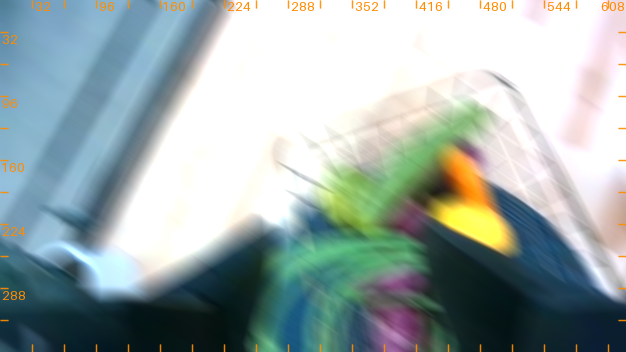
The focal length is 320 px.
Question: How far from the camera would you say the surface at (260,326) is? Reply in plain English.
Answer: The surface at (260,326) appears at a camera distance of 3.4 inches.

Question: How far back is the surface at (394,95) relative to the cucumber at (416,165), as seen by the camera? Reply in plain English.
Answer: From the viewpoint, the surface at (394,95) is farther than the cucumber at (416,165) by approximately 5.9 inches.

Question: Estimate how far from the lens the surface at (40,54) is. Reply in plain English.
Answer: The distance between the camera and the surface at (40,54) comes out to 78.5 inches.

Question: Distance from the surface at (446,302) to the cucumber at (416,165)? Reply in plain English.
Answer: Taking depth into account, the cucumber at (416,165) and the surface at (446,302) are 8.3 inches apart.

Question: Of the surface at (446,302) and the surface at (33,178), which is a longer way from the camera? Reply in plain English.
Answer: Of the surface at (446,302) and the surface at (33,178), the camera is farther from the surface at (33,178).

